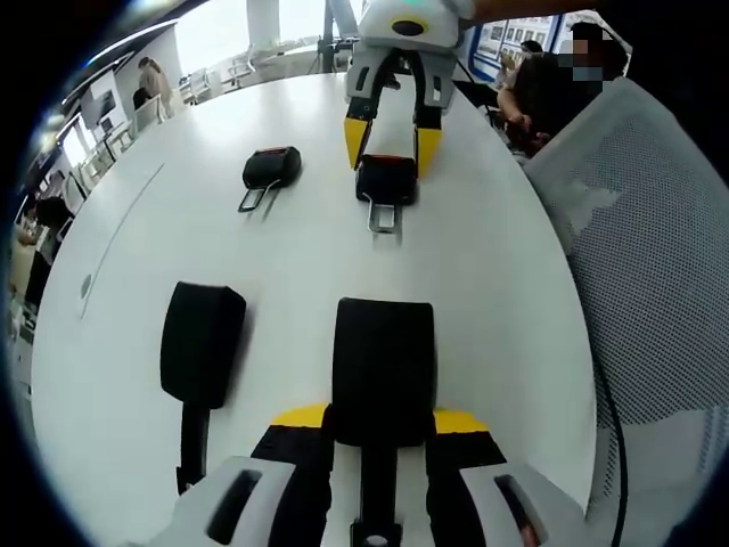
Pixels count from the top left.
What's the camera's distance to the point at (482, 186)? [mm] Estimated at 214 mm.
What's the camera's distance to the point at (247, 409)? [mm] Estimated at 119 mm.
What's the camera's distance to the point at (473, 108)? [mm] Estimated at 334 mm.
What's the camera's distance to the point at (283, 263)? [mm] Estimated at 164 mm.
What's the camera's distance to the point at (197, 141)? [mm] Estimated at 273 mm.
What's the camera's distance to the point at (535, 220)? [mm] Estimated at 198 mm.
